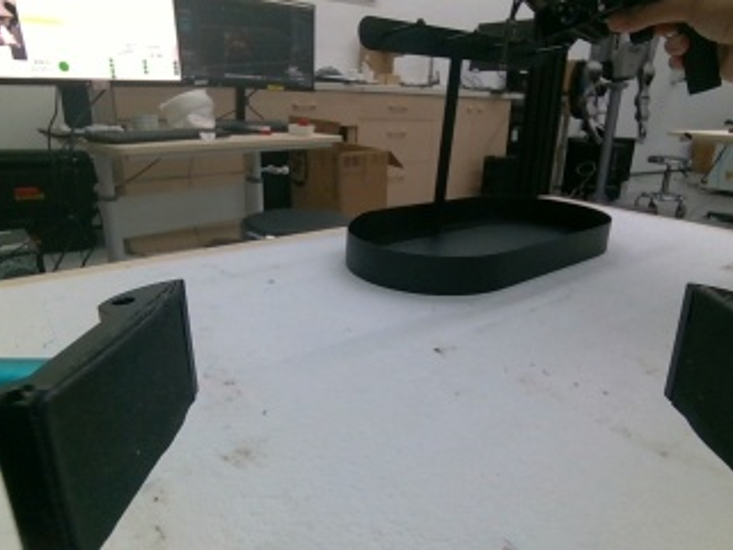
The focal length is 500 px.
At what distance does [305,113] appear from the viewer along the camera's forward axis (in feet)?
8.222

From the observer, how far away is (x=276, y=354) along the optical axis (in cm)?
27.7

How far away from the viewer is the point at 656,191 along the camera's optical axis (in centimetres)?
375.6

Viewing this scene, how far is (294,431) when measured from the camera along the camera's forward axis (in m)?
0.213

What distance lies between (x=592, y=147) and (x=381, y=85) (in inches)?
66.56

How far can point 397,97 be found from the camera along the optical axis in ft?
9.222

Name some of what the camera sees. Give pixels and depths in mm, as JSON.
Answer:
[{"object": "desk", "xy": [205, 143], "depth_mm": 1449}]

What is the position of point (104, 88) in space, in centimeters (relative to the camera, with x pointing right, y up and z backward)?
(-81.0, 57.8, -155.2)

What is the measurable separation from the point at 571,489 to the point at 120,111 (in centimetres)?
250.6

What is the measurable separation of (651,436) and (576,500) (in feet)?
0.199

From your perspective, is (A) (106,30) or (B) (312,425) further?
(A) (106,30)

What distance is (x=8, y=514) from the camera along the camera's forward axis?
171 mm

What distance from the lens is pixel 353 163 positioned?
233.7 cm

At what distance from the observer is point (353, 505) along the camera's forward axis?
0.176 meters

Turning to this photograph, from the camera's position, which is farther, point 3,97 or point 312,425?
point 3,97

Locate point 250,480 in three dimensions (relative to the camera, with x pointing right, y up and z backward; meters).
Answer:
(-0.043, -0.077, -0.187)

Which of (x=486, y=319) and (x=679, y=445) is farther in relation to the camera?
(x=486, y=319)

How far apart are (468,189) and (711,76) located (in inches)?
120.55
